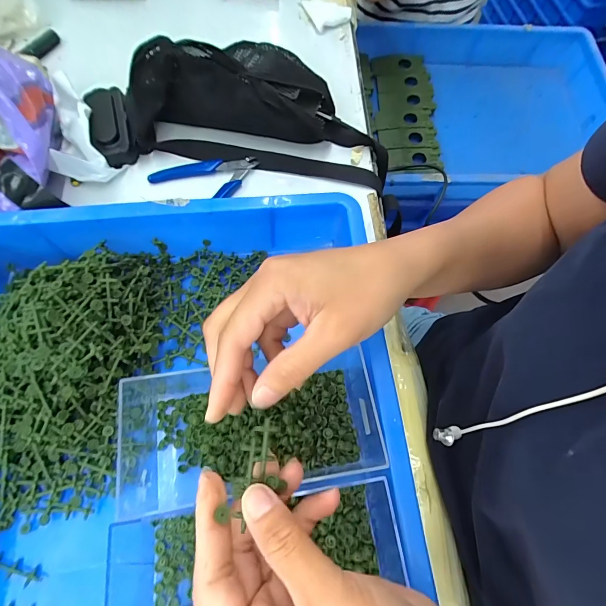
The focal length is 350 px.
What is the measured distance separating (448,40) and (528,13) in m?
1.127

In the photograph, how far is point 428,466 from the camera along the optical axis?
31.2cm

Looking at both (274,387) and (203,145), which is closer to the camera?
(274,387)

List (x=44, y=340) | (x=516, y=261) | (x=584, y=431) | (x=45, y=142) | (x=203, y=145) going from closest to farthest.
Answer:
(x=584, y=431) < (x=44, y=340) < (x=516, y=261) < (x=45, y=142) < (x=203, y=145)

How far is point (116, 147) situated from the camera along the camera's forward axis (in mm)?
395

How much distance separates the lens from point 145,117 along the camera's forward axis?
0.386 meters

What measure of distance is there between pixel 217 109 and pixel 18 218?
22.5cm

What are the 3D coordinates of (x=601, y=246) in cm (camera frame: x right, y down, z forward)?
(16.8, -3.2, 19.9)

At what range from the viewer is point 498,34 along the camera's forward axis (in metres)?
0.659

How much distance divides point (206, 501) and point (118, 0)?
2.115 ft

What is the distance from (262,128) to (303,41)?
7.78 inches

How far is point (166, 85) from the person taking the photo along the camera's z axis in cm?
36.8

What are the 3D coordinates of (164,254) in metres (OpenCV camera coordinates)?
(-0.136, -0.047, 0.347)

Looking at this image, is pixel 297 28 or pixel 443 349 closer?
pixel 443 349

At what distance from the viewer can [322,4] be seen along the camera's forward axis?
0.510 metres

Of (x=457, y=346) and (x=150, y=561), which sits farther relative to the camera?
(x=457, y=346)

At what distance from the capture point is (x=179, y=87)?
36.7 cm

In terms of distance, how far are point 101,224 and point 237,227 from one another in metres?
0.118

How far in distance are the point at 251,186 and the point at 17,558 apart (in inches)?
15.69

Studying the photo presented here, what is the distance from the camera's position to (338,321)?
19.8 centimetres

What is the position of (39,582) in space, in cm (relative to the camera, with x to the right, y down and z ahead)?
(-19.9, 21.1, 26.6)

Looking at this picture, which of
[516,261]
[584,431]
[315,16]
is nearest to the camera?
[584,431]

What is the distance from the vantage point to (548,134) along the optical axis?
0.658 metres
